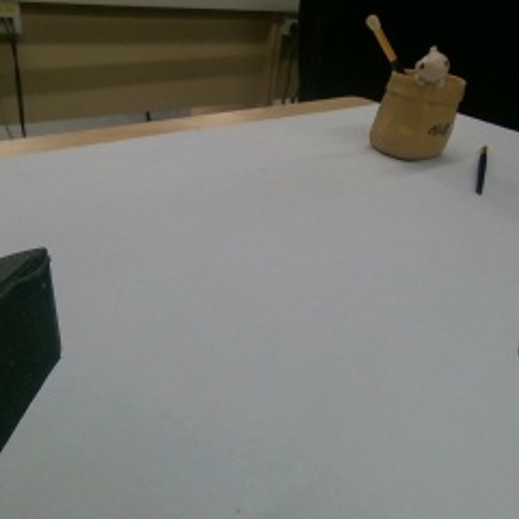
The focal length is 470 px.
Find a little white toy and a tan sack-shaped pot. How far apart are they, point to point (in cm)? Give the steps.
Little white toy: at (433, 68), depth ≈ 42.5 cm
Tan sack-shaped pot: at (416, 113), depth ≈ 45.2 cm
Gap in the image plane ≈ 3.4 cm
Depth gap = 45.2 − 42.5 = 2.7 cm
Total distance = √(gap in the image plane² + depth gap²) = √(3.4² + 2.7²) = 4.3 cm
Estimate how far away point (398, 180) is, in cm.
42.8
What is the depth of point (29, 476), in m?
0.161
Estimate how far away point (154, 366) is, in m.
0.210
